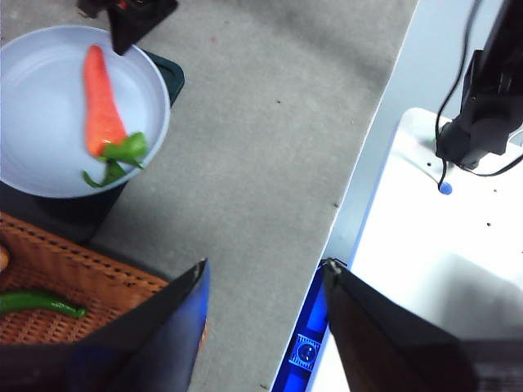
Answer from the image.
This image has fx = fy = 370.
(1) If someone wants to set a spoon beside the orange-red carrot near (104, 126) on the same side as the gripper, which side, left or right, in the camera's view should they use?
Solution: right
(2) Suppose a pointer is wrongly resting on the orange-red carrot near (104, 126) instead of the pepper near (15, 301). To fix it, should it slide left or right in the picture?
Solution: left
(3) Sliding the camera sideways to get the wicker basket near (109, 287) out of the shot quickest, which way should it move, right or left?
Solution: right
(4) Would shifting the gripper to the left, as the camera sees it, shrink its sideways misalignment with the pepper near (15, 301)?
Solution: yes
